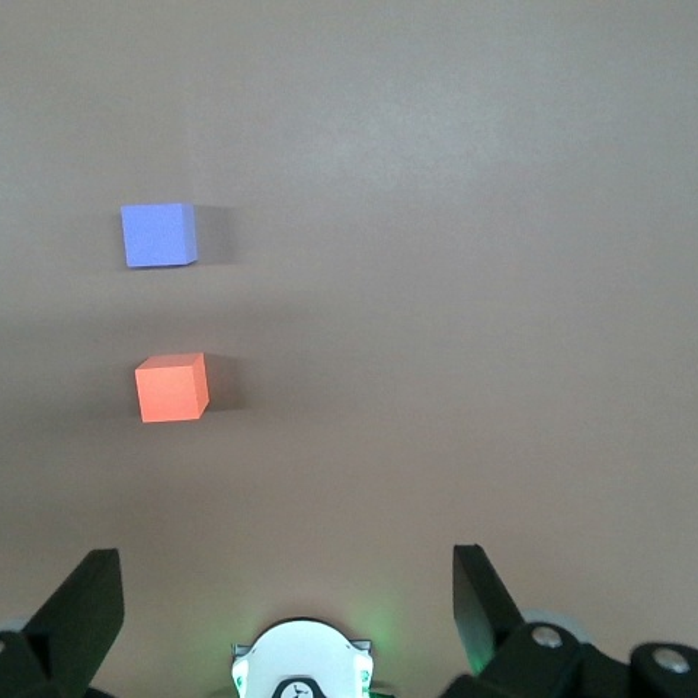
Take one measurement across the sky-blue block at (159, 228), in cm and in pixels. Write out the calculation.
True size ~ 5.9 cm
Endpoints: (158, 203), (161, 264)
Apparent size = sqrt((161 - 158)**2 + (264 - 203)**2) = 61 px
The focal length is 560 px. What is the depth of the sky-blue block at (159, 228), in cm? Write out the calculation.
Depth = focal length * true size / apparent size = 560 * 5.9 / 61 = 54.2 cm
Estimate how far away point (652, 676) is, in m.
0.092
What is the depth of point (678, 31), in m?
0.567
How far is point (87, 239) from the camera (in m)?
0.615
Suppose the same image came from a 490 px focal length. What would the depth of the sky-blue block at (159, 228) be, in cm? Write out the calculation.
Depth = focal length * true size / apparent size = 490 * 5.9 / 61 = 47.4 cm
